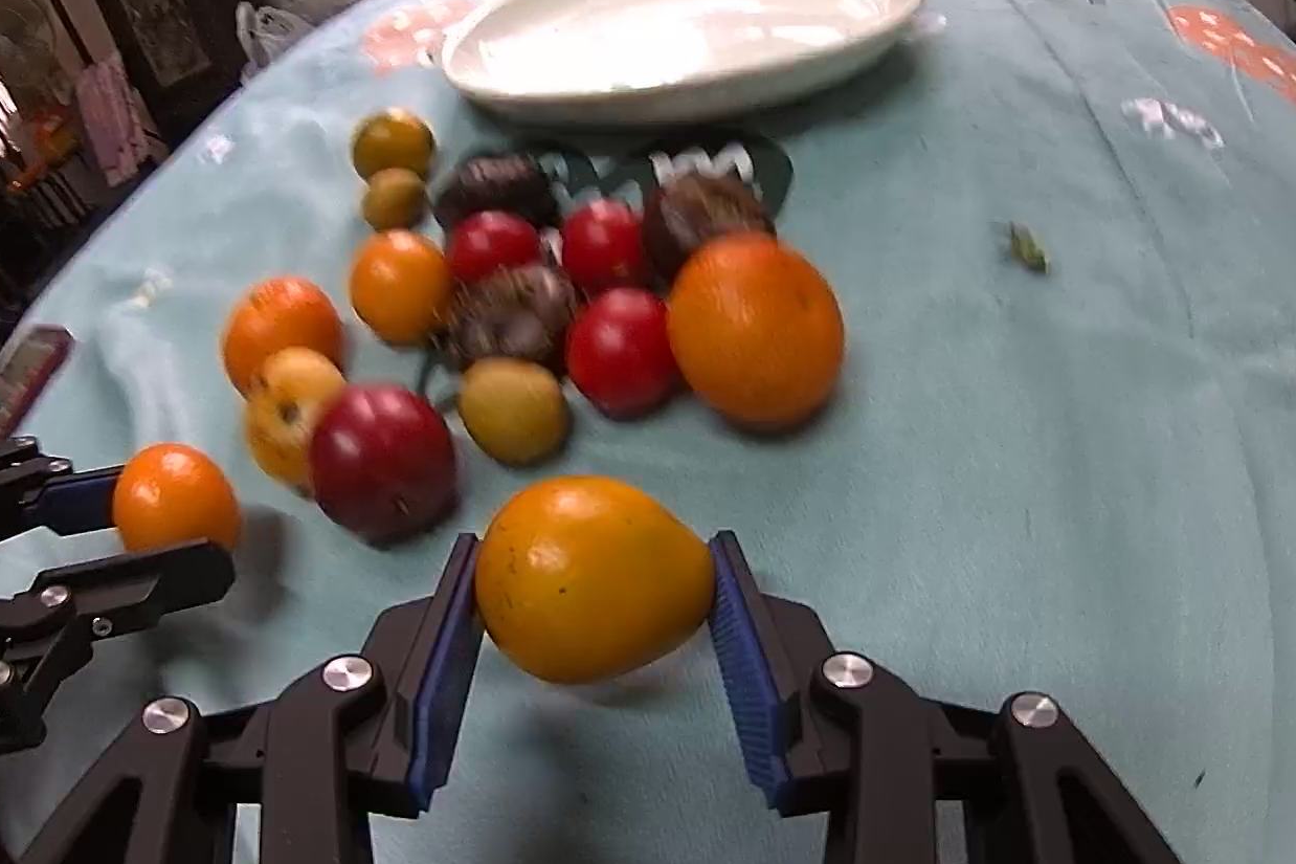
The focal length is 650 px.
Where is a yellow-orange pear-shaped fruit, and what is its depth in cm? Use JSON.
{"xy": [595, 579], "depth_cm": 9.7}
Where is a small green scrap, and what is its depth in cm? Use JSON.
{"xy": [1029, 249], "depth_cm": 16.4}
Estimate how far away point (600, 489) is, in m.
0.108
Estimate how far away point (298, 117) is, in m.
0.398
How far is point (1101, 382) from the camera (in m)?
0.132
